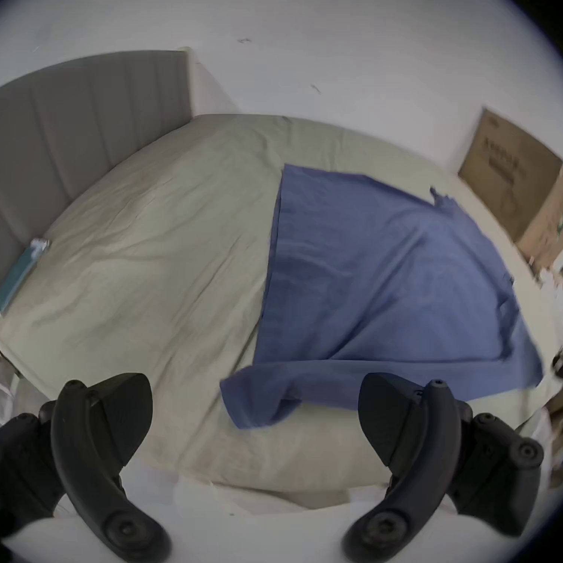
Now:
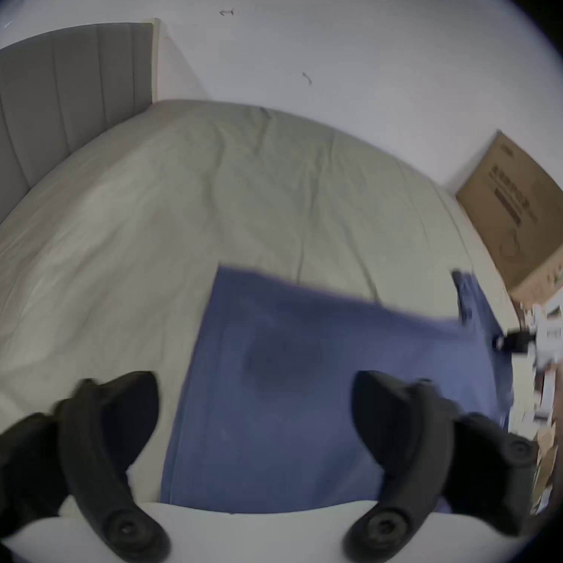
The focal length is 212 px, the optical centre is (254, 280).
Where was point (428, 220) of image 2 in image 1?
[423, 182]
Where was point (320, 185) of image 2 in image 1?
[335, 159]
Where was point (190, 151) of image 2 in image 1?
[243, 143]
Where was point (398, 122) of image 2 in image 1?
[394, 116]
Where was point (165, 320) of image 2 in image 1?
[254, 209]
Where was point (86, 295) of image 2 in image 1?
[197, 202]
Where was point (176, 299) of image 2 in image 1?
[258, 201]
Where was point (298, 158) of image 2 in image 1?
[317, 146]
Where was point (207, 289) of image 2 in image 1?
[276, 197]
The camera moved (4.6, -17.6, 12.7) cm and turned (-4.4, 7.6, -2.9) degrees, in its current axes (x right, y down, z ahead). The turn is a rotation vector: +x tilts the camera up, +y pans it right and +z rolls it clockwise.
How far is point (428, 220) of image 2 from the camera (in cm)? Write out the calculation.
In image 1: (423, 182)
Lens distortion: too large to triangulate
Estimated depth ≈ 41.6 cm
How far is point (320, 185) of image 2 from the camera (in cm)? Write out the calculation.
In image 1: (335, 159)
Lens distortion: too large to triangulate
Estimated depth ≈ 35.7 cm
